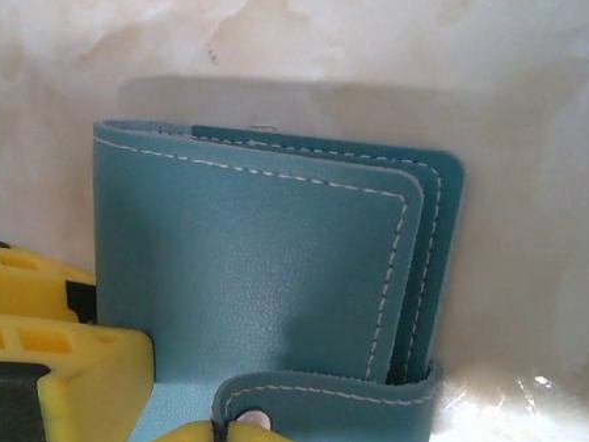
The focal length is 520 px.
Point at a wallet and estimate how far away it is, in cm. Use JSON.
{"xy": [278, 262], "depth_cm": 9.9}
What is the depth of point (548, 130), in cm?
8.6
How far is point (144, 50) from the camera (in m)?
0.121
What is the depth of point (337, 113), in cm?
10.3
